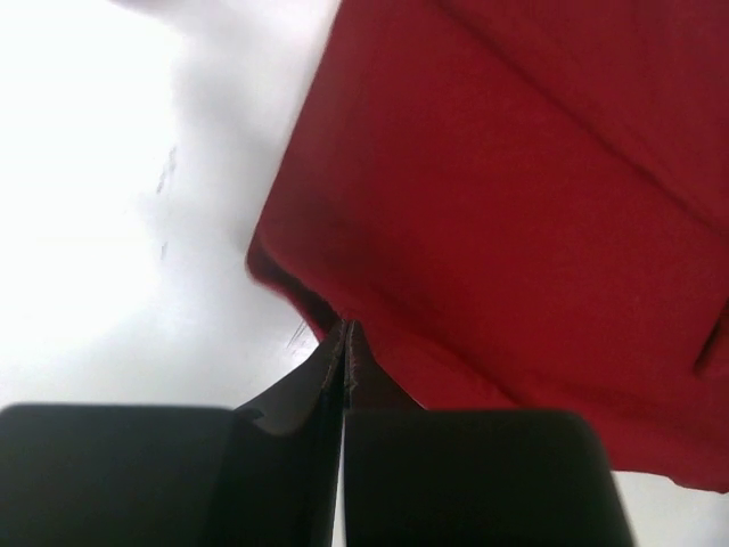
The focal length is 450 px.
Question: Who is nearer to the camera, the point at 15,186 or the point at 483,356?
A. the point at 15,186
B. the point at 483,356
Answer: A

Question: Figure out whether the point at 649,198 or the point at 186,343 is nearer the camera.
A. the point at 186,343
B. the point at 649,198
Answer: A

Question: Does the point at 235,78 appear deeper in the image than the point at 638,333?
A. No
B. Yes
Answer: A

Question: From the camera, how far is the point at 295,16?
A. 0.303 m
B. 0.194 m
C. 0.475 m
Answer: B

